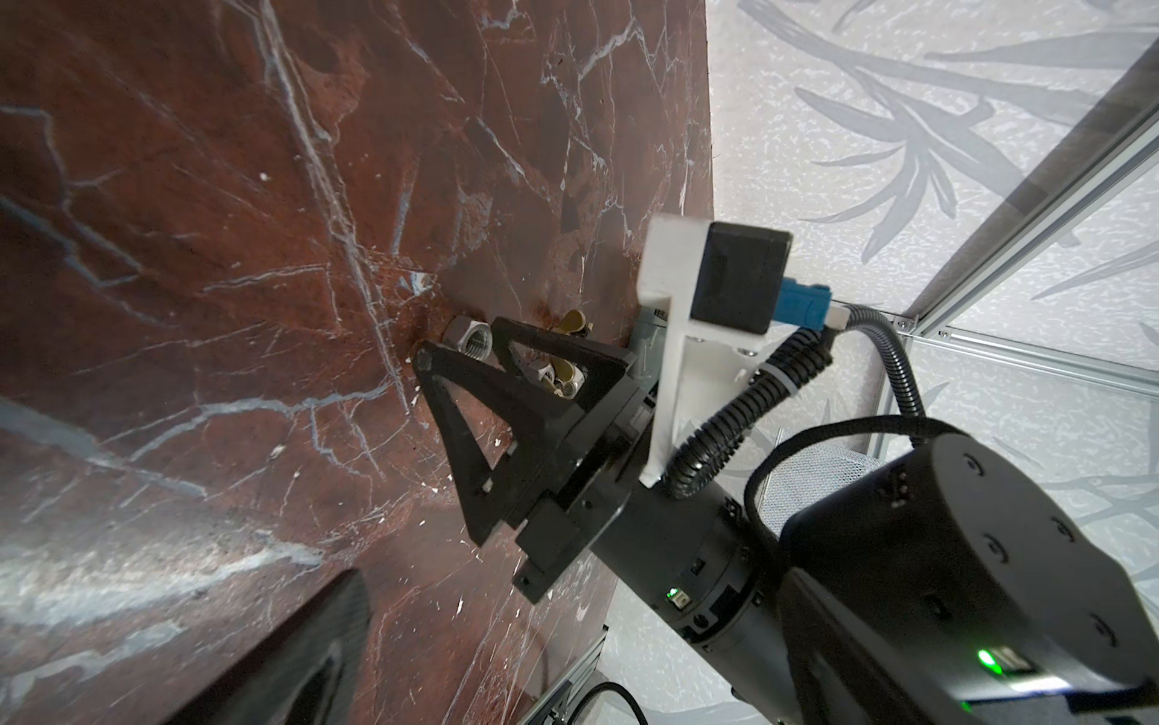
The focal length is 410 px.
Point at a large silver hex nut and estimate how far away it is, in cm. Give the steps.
Position in the image: (468, 333)
Endpoints: (448, 325), (492, 347)
Size in the image = √((492 − 448)² + (347 − 325)²) = 49 px
Real size ≈ 2.5 cm
Depth = focal length × real size ÷ size in the image = 410 × 2.5 ÷ 49 = 20.9 cm
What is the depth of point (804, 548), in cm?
13.5
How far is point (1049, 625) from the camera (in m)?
0.091
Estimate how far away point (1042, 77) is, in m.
0.379
